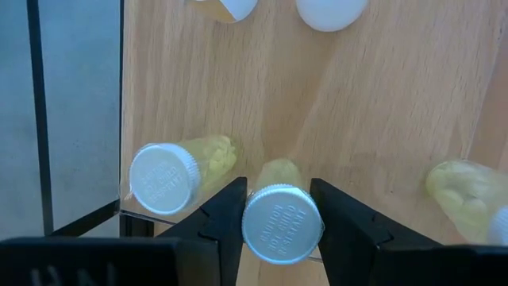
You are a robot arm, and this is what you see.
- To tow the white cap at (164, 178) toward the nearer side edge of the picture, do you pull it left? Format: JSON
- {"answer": "yes"}
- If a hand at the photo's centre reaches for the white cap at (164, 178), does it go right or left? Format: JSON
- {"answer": "left"}
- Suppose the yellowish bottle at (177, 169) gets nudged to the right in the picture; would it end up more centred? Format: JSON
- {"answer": "yes"}
